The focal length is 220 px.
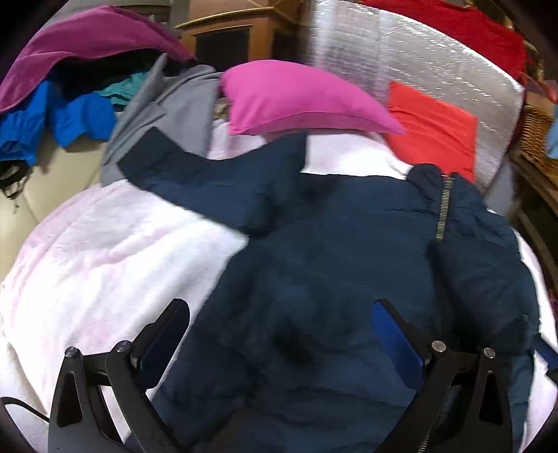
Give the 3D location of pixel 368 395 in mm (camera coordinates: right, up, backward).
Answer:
(65, -114, -115)

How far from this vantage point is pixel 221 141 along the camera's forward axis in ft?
1.538

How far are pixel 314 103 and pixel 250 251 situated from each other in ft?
1.015

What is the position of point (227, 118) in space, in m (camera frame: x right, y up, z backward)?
(-0.128, 0.295, -0.454)

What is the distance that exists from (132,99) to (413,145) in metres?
0.824

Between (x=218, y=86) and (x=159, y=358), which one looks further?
(x=218, y=86)

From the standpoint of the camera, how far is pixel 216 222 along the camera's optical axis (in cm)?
25.1

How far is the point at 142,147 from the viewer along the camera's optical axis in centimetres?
34.5

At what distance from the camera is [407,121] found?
56.8 centimetres

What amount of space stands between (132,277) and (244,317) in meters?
0.131

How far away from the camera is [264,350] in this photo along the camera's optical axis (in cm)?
14.1

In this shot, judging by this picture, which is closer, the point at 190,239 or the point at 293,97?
the point at 190,239

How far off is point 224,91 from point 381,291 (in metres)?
0.529

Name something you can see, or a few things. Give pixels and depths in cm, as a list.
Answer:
- grey garment (167, 114): 38.9 cm
- navy puffer jacket (341, 250): 21.1 cm
- bed (104, 250): 20.3 cm
- magenta pillow (296, 97): 32.2 cm
- orange-red pillow (436, 129): 53.6 cm
- zipper (443, 209): 25.1 cm

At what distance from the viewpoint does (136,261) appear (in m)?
0.198

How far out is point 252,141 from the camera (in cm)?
44.8

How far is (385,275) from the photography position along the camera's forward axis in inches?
7.67

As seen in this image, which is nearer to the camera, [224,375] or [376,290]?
[224,375]
